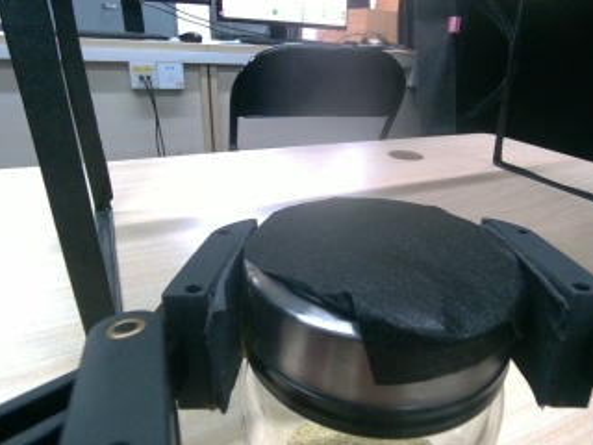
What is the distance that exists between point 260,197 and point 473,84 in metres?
1.38

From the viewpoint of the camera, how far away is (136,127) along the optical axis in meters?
1.44

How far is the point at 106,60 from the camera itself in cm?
132.3

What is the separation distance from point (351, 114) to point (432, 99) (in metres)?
0.60

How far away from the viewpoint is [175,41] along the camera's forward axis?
1.43 meters

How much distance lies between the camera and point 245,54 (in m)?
1.48

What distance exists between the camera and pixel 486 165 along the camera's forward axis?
509mm

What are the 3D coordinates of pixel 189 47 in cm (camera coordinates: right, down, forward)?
(-35.9, -59.8, 140.2)

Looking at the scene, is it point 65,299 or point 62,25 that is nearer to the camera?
point 65,299

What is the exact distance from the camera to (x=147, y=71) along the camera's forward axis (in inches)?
54.04

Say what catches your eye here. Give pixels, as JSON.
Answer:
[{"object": "black-lidded glass jar", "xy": [382, 297]}]

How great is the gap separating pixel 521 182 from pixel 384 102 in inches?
25.49

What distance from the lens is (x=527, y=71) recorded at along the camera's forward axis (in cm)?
135.2

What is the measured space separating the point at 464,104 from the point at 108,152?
130.4 centimetres

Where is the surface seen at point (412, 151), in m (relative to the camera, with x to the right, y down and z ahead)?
(0.167, -0.102, 0.565)

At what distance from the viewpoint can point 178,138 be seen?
4.952 feet

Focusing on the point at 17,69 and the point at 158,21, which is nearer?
the point at 17,69

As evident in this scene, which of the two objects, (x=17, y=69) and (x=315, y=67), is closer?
(x=17, y=69)
